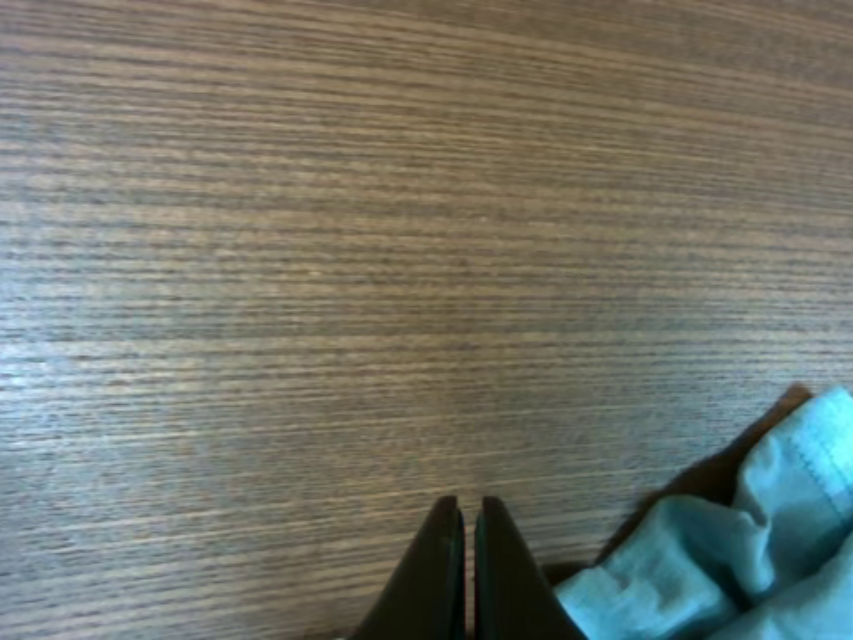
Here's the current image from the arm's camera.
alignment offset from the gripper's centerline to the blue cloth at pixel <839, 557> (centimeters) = right 8 and down 3
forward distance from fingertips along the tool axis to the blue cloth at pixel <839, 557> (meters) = 0.02
